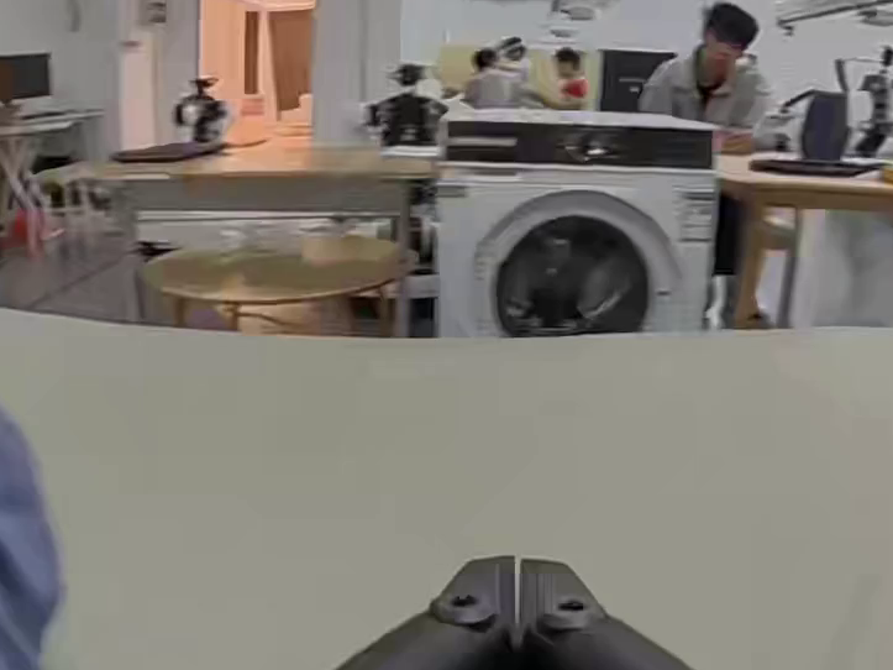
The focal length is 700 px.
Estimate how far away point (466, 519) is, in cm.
55.1
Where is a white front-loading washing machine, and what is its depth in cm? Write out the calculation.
Position in the image: (574, 220)
Endpoints: (437, 223), (715, 223)
Apparent size = 715 - 437 = 278 px
Real size ~ 58.7 cm
Distance from the camera = focal length * real size / apparent size = 700 * 58.7 / 278 = 147.8 cm
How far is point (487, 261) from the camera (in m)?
1.48
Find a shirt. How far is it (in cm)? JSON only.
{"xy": [674, 95], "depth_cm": 253.4}
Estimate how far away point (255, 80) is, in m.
6.18
